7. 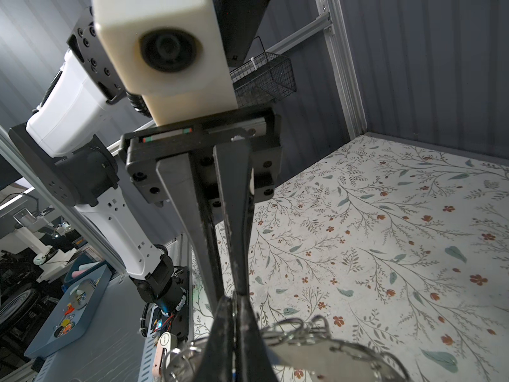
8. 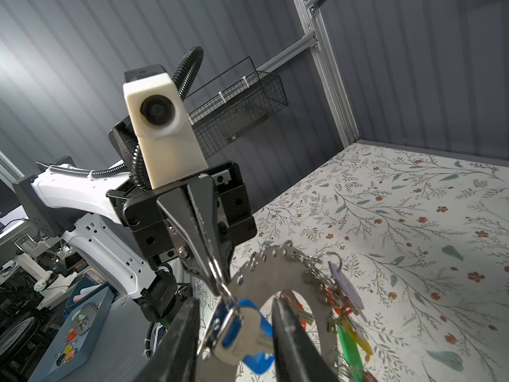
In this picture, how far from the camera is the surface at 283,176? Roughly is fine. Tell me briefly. The depth is 86 centimeters.
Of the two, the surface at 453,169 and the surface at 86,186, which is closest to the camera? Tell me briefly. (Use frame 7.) The surface at 86,186 is closest.
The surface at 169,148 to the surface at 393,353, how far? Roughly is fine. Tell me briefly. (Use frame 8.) It comes to 38 centimeters.
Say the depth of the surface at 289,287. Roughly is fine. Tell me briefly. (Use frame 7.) Maybe 45 centimeters.
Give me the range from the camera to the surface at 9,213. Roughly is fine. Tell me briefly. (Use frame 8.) The depth is 67 centimeters.
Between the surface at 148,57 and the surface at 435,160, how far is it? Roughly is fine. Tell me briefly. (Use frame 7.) approx 67 centimeters
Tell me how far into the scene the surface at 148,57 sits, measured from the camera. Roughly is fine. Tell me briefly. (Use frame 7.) It's 7 centimeters away.
